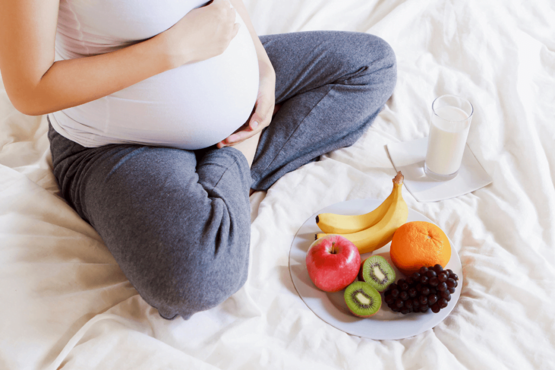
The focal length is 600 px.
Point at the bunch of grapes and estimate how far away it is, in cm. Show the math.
Position in the image: (422, 291)
Edge pixels: (386, 302), (458, 279)
Size in pixels = √((458 − 386)² + (302 − 279)²) = 76 px
Physical size ≈ 9.3 cm
Depth = focal length × physical size ÷ size in pixels = 600 × 9.3 ÷ 76 = 73.4 cm
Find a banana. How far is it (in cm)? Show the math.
Position in the image: (382, 225)
Edge pixels: (357, 247), (403, 200)
Size in pixels = √((403 − 357)² + (247 − 200)²) = 66 px
Physical size ≈ 9.0 cm
Depth = focal length × physical size ÷ size in pixels = 600 × 9.0 ÷ 66 = 81.8 cm
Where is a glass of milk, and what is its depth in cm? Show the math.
Position in the image: (447, 136)
Edge pixels: (438, 180), (455, 96)
Size in pixels = √((455 − 438)² + (180 − 96)²) = 86 px
Physical size ≈ 12.6 cm
Depth = focal length × physical size ÷ size in pixels = 600 × 12.6 ÷ 86 = 87.9 cm
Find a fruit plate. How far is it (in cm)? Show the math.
Position in the image: (337, 302)
Edge pixels: (292, 242), (434, 325)
Size in pixels = √((434 − 292)² + (325 − 242)²) = 164 px
Physical size ≈ 21.1 cm
Depth = focal length × physical size ÷ size in pixels = 600 × 21.1 ÷ 164 = 77.2 cm
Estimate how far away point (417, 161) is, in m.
0.966
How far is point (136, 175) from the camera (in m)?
0.749
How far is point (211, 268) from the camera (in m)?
0.721
